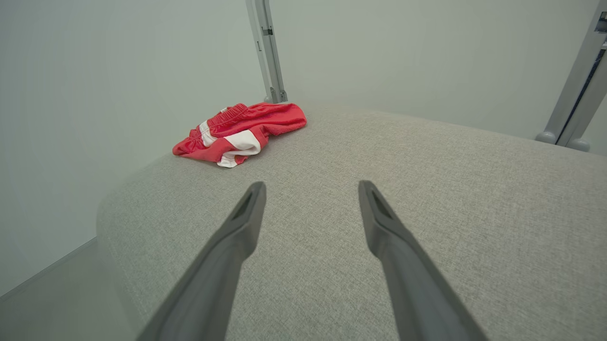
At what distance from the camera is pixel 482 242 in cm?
19.8

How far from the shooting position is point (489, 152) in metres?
0.303

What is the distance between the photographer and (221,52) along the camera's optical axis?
82.6 centimetres

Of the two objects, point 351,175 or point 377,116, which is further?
point 377,116

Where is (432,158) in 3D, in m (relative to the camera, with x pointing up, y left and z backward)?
(0.014, -0.167, -0.302)

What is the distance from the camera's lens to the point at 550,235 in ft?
0.630

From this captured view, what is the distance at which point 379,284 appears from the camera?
0.613 feet

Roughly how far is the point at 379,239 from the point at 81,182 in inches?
33.92

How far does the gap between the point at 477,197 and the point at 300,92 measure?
3.057 feet

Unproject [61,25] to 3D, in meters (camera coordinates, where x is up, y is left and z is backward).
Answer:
(0.348, 0.580, -0.523)

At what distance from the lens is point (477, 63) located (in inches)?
23.35

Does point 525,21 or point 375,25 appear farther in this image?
point 375,25

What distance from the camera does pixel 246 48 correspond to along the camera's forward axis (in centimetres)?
89.2

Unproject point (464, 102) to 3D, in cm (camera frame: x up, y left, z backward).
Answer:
(19.3, -45.9, -65.7)

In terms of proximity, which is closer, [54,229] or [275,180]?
[275,180]

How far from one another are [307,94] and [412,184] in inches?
33.77

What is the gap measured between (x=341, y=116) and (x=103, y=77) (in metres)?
0.650

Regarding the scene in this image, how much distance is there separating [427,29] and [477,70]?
0.173 metres

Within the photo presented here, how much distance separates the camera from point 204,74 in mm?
806

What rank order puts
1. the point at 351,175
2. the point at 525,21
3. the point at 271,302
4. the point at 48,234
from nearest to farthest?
the point at 271,302, the point at 351,175, the point at 525,21, the point at 48,234

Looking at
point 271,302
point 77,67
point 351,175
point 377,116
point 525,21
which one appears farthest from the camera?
point 77,67

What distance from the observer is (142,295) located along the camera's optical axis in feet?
0.791

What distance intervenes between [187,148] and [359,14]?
2.190ft
